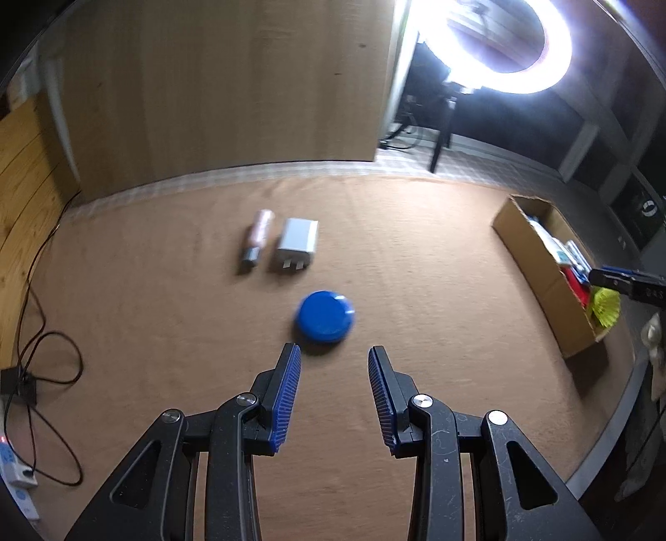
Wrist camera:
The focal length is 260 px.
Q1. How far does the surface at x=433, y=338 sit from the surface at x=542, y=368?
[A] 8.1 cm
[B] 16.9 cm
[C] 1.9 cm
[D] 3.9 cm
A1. [B] 16.9 cm

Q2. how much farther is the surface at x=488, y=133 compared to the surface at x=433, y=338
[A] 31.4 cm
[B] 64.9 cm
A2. [A] 31.4 cm

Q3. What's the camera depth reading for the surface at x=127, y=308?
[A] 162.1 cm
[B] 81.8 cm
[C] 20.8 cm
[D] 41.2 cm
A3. [C] 20.8 cm

